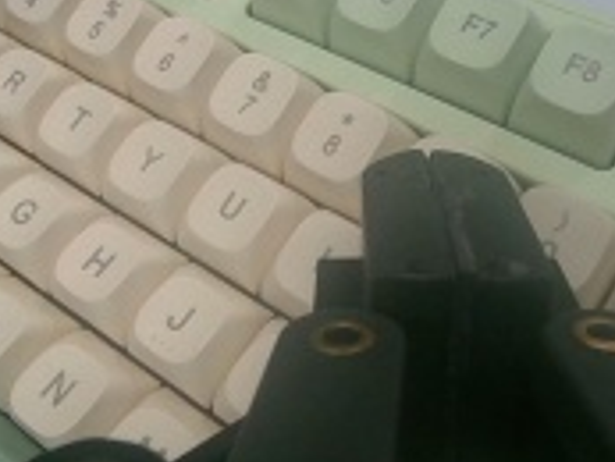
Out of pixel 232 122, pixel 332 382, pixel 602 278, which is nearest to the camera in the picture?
pixel 332 382

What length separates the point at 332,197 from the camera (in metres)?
0.124

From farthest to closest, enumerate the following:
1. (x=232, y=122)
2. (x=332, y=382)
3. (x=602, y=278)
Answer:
1. (x=232, y=122)
2. (x=602, y=278)
3. (x=332, y=382)

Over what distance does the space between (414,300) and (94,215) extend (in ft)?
0.252

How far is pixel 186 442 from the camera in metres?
0.111

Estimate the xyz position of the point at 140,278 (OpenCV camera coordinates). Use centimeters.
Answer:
(-2.6, 0.8, 12.6)

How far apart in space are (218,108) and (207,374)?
46 millimetres

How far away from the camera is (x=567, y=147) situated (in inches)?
4.71

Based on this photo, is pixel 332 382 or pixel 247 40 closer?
pixel 332 382

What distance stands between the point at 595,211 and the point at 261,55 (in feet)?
0.206

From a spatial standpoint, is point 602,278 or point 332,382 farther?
point 602,278

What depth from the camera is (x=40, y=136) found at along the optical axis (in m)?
0.145

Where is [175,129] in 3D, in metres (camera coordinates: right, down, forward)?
(-0.023, -0.018, 0.137)

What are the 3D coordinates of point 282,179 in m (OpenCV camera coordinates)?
(-0.004, -0.009, 0.133)

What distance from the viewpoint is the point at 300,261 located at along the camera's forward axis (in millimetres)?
120

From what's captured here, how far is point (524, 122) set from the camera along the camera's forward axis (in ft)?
0.400

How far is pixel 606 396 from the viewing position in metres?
0.062

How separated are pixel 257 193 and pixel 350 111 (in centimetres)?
2.0

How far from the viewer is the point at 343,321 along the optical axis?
0.238 ft

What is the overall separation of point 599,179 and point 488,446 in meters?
0.057

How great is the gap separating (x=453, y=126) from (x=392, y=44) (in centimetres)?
1.8

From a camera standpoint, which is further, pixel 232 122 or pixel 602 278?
pixel 232 122

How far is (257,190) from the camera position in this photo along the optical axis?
127 millimetres
